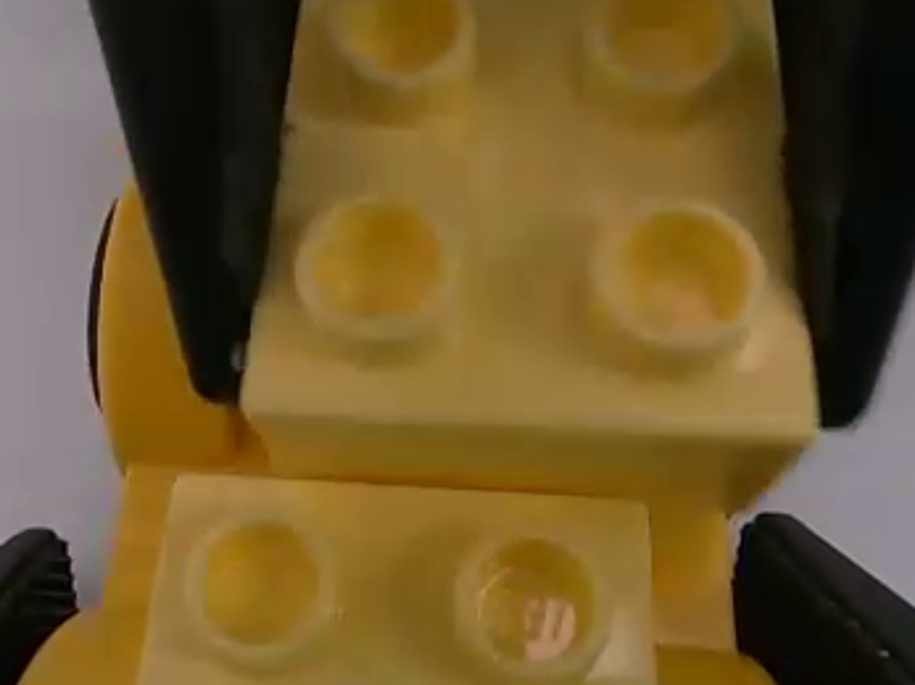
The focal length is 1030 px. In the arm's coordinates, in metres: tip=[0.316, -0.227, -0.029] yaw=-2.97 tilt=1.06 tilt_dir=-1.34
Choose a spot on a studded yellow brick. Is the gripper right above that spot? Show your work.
Studded yellow brick: at (528, 198)
Spot straight below the gripper: (404, 580)
Gap right in the image ≈ 0.012 m
Gap up in the image ≈ 0.011 m
Image right, in the arm's axes = (cos(yaw), sin(yaw)) = (cos(-2.97), sin(-2.97)) = (-0.985, -0.171)
Image up, in the arm's axes = (-sin(yaw), cos(yaw)) = (0.171, -0.985)
Move = gap right · image right + gap up · image up = 0.012 · (-0.985, -0.171) + 0.011 · (0.171, -0.985) = (-0.010, -0.013) m
New position = tip + move = (0.316, -0.227) + (-0.010, -0.013) = (0.306, -0.240) m
Distance to move = √((-0.010)² + (-0.013)²) = 0.016 m
Lined up (within 0.02 m)? 0.016 < 0.02, so yes
